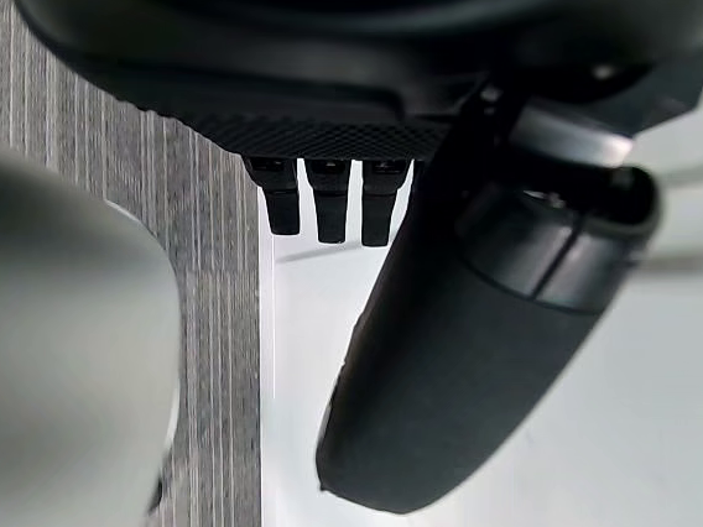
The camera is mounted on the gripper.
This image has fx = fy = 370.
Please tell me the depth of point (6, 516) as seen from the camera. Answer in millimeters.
86 mm
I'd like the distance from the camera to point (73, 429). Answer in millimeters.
80 mm
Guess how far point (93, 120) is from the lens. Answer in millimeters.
548 mm
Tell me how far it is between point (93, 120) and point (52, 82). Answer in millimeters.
69 mm
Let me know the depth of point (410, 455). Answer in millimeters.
69 mm
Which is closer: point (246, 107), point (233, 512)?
point (246, 107)
